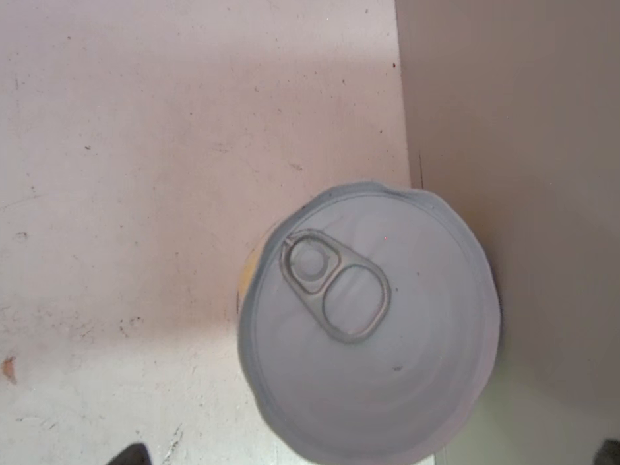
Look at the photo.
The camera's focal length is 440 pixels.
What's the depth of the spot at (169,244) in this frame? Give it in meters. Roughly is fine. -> approx. 0.17m
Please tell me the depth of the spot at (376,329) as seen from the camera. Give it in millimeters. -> approx. 122mm
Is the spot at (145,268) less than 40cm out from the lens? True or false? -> true
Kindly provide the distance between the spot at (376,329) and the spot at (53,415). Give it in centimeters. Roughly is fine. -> approx. 12cm
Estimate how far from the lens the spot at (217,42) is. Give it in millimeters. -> approx. 179mm
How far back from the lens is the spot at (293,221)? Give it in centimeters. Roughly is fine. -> approx. 12cm
